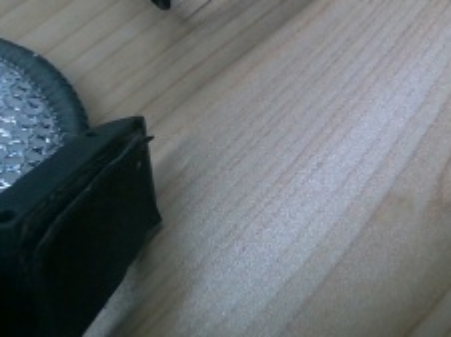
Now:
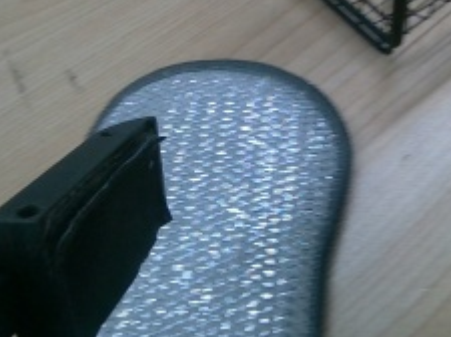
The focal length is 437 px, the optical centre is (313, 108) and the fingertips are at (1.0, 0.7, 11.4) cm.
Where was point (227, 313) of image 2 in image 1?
out of view
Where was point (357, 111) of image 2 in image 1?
[124, 96]
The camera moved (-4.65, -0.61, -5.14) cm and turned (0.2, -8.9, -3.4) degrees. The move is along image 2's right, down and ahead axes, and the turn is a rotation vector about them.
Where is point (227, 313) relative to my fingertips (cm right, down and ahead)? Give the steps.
Match in image 1: out of view, so can't triangulate
Depth: about 12.6 cm
Right of the camera = (x - centre x) * depth / focal length = (227 - 313) * 12.6 / 437 = -2.5 cm
Down from the camera = (y - centre y) * depth / focal length = (313 - 108) * 12.6 / 437 = 5.9 cm
From the fingertips = (right, down, depth) - fingertips = (-2.5, 5.9, 12.6) - (1.0, 0.7, 11.4) = (-3.5, 5.2, 1.2) cm
Between the fingers? no
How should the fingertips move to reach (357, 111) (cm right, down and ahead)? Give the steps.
Match in image 1: (124, 96)
Lens distortion: small
With the camera's turn undone = (124, 96) rotated by (-0.2, 8.9, 3.4) degrees = (201, 89)
Shift in x = 201 - 357 = -156 px
Pixels from centre = 201 - 313 = -112 px
Depth = (focal length * move right - pixels from centre * move ahead) / shift = (437 * (-4.65) - (-112) * (-5.14)) / (-156) = (-2032.05 - 575.68) / (-156) = -2607.73 / (-156) = 16.7 cm
Right of the camera = (x - centre x) * depth / focal length = (357 - 313) * 16.7 / 437 = 1.7 cm
Down from the camera = (y - centre y) * depth / focal length = (111 - 108) * 16.7 / 437 = 0.1 cm
From the fingertips = (right, down, depth) - fingertips = (1.7, 0.1, 16.7) - (1.0, 0.7, 11.4) = (0.7, -0.6, 5.3) cm
Between the fingers? no
